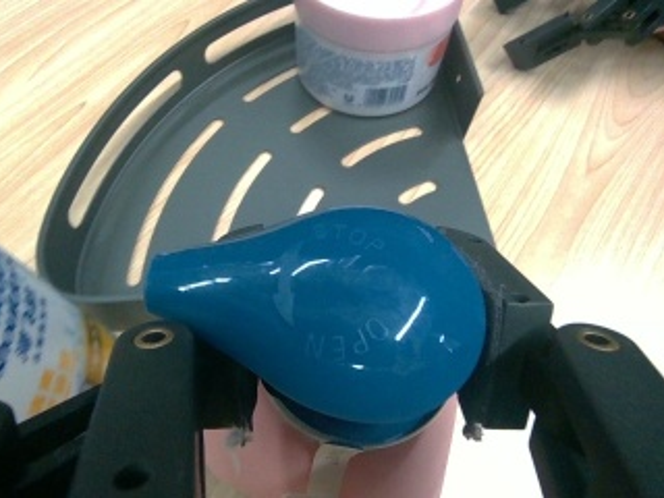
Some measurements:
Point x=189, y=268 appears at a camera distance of 0.081 metres.
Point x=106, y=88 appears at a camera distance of 0.290 metres.
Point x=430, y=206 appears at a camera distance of 0.258 metres.
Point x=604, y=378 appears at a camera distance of 0.064 metres.
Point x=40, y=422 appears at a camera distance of 0.065 metres.
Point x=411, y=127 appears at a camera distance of 0.283 metres.
